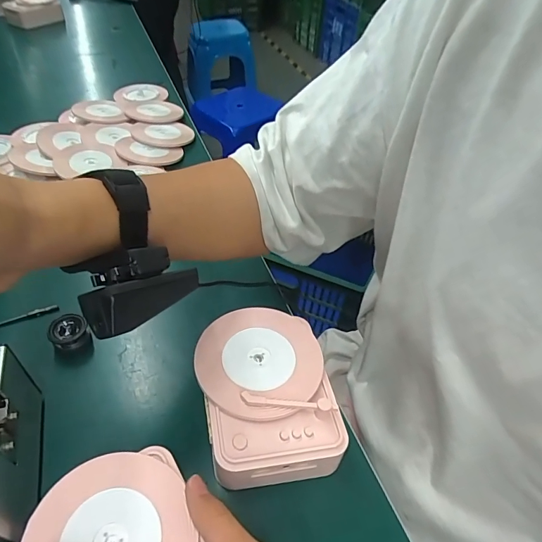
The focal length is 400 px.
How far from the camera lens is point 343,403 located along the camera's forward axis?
1.482ft

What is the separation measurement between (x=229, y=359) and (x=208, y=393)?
0.110ft

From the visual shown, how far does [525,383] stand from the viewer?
22.8 centimetres

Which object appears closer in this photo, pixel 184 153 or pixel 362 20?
pixel 184 153

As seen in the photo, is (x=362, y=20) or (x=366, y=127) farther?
(x=362, y=20)

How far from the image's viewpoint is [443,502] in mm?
310

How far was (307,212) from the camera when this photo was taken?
337 mm

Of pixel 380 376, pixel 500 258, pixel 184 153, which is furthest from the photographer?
pixel 184 153

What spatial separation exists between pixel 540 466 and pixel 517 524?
0.205ft

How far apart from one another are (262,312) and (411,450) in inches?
6.58

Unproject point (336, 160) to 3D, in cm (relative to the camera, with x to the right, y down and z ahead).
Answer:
(4.5, -7.7, 29.1)

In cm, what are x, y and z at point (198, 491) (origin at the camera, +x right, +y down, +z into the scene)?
(-4.5, 13.8, 23.9)

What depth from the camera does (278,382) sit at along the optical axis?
0.311m

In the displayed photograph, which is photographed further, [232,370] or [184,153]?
[184,153]

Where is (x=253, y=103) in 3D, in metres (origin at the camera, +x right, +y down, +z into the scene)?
(-0.065, -0.572, 1.399)

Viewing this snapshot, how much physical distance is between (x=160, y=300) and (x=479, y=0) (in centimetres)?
22.2

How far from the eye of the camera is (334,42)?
7.864 feet

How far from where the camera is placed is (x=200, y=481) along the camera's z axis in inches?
9.62

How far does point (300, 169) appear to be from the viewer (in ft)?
1.008

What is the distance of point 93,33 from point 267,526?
3.634 feet

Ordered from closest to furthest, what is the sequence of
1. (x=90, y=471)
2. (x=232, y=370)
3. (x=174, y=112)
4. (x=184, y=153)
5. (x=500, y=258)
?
(x=500, y=258), (x=90, y=471), (x=232, y=370), (x=184, y=153), (x=174, y=112)

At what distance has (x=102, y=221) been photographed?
0.215 metres

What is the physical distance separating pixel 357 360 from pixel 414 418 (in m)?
0.096
